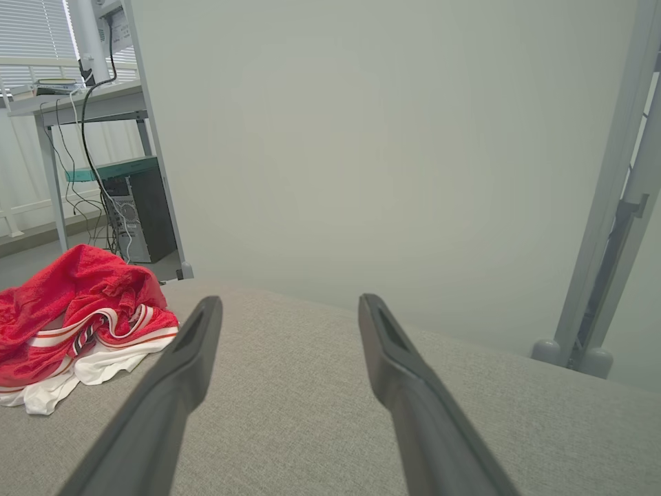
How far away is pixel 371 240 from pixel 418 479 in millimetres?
667

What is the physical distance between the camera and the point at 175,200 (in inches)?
37.73

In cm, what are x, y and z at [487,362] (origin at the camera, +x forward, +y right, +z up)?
(38.8, 17.2, -12.6)

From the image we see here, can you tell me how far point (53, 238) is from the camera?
220.7 centimetres

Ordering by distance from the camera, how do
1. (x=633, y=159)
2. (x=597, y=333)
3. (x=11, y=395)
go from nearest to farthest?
(x=11, y=395), (x=633, y=159), (x=597, y=333)

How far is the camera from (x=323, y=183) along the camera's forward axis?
73.2 centimetres

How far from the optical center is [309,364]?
36.5 cm

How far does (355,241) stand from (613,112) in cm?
43.7

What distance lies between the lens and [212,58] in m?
0.751

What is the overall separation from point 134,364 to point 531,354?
0.666 m

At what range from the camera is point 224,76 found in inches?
29.61

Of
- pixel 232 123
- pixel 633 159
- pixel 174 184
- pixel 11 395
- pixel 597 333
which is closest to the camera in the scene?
pixel 11 395

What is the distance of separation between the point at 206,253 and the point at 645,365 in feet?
3.222

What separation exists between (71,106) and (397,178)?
3.792 feet

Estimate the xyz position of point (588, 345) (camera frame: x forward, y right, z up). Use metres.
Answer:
(0.616, 0.438, -0.167)

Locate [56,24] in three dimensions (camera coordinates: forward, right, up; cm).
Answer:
(214.0, -185.3, 153.6)

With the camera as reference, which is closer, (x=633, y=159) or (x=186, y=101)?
(x=633, y=159)

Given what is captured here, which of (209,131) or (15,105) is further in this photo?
(15,105)

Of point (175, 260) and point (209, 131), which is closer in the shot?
point (209, 131)

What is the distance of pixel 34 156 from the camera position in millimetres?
2111

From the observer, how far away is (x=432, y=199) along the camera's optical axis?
646 millimetres

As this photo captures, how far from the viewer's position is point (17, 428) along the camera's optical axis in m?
0.278

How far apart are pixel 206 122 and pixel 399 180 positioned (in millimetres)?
490
